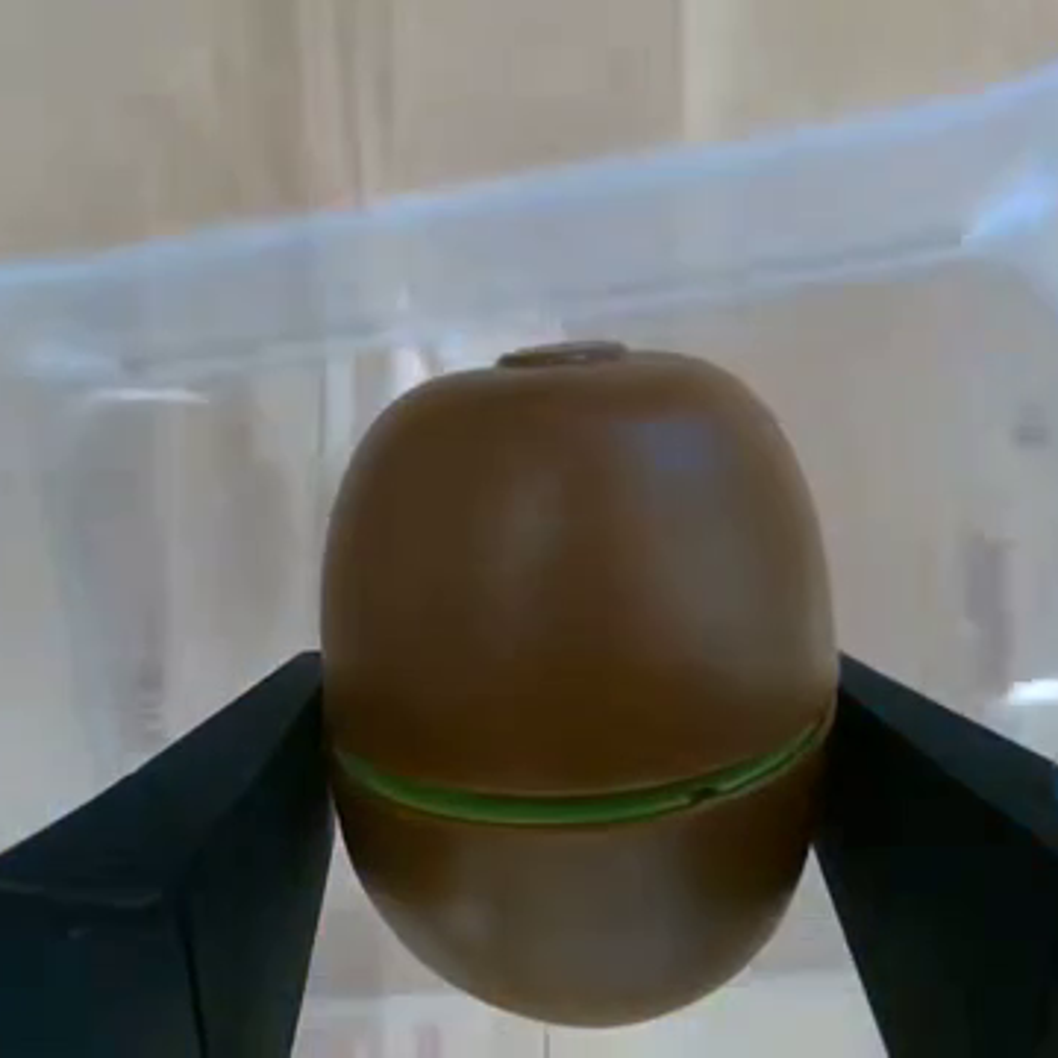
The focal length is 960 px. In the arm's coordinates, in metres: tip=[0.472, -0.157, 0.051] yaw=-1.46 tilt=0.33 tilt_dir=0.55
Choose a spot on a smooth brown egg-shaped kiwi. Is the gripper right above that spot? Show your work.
Smooth brown egg-shaped kiwi: pixel (577, 683)
Going straight down, the gripper lands at: (577, 692)
Offset right in the picture ~ 0.002 m
Offset up in the picture ~ 0.007 m
Picture right, in the arm's axes = (cos(yaw), sin(yaw)) = (cos(-1.46), sin(-1.46)) = (0.111, -0.994)
Picture up, in the arm's axes = (-sin(yaw), cos(yaw)) = (0.994, 0.111)
Move = offset right * picture right + offset up * picture up = 0.002 * (0.111, -0.994) + 0.007 * (0.994, 0.111) = (0.007, -0.001) m
New position = tip + move = (0.472, -0.157) + (0.007, -0.001) = (0.479, -0.158) m
Distance to move = sqrt(0.007**2 + (-0.001)**2) = 0.007 m
Lined up (within 0.02 m)? 0.007 < 0.02, so yes
